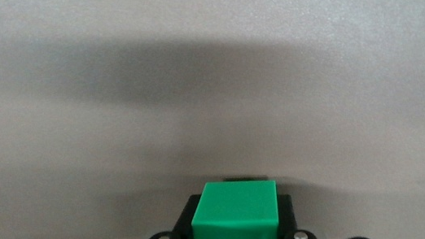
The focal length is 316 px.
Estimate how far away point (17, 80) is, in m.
0.155
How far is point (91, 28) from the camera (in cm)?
15.0
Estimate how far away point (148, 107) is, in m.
0.157
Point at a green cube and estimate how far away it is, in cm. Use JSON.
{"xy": [235, 227], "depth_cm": 12.6}
